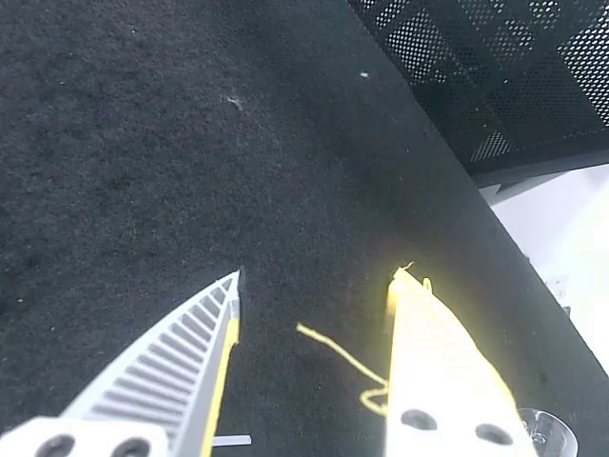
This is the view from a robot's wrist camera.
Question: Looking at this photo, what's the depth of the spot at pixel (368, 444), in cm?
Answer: 21.8

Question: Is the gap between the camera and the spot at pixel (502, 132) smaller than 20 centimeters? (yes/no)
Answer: No

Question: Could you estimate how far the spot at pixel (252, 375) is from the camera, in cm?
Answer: 19.6

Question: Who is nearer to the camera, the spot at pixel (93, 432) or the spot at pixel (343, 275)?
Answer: spot at pixel (93, 432)

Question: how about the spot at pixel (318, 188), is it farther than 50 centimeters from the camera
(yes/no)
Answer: No

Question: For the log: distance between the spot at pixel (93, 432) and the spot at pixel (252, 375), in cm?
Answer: 13.8

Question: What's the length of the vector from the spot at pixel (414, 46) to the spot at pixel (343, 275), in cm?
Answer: 29.1

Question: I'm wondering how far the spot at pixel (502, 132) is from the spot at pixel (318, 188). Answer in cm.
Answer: 26.0

